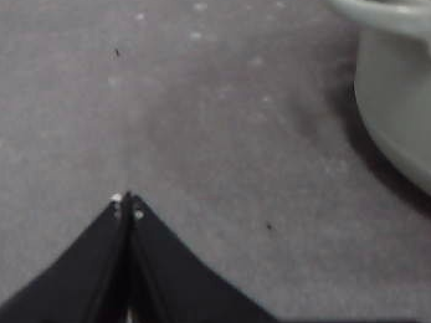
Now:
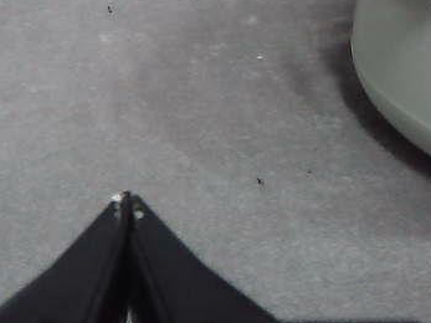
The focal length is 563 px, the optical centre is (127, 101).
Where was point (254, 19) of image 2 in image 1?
[259, 60]
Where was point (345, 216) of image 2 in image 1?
[355, 262]
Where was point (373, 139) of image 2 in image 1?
[380, 183]
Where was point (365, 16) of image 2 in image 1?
[367, 63]
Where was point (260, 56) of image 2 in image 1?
[266, 98]
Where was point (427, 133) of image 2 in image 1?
out of view
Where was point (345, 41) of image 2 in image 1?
[350, 84]
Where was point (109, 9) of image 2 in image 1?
[117, 52]
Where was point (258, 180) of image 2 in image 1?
[268, 226]
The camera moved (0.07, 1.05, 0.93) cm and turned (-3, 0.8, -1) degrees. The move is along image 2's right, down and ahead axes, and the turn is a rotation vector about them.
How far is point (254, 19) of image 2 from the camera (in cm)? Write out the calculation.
In image 1: (259, 60)
Lens distortion: small
Corrected for the turn = (259, 60) rotated by (3, -0.8, 1) degrees = (252, 33)
Disparity in y = 33 − 19 = 14 px
Pixels from centre = 33 − 101 = -68 px
Depth = (focal length × move down − pixels from centre × move ahead) / disparity = (563 × 1.05 − (-68) × 0.93) / 14 = (591.15 − (-63.24)) / 14 = 654.39 / 14 = 46.7 cm
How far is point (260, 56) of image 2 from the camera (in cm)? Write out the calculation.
In image 1: (266, 98)
Lens distortion: small
Corrected for the turn = (266, 98) rotated by (3, -0.8, 1) degrees = (258, 71)
Disparity in y = 71 − 56 = 15 px
Pixels from centre = 71 − 101 = -30 px
Depth = (focal length × move down − pixels from centre × move ahead) / disparity = (563 × 1.05 − (-30) × 0.93) / 15 = (591.15 − (-27.9)) / 15 = 619.05 / 15 = 41.3 cm
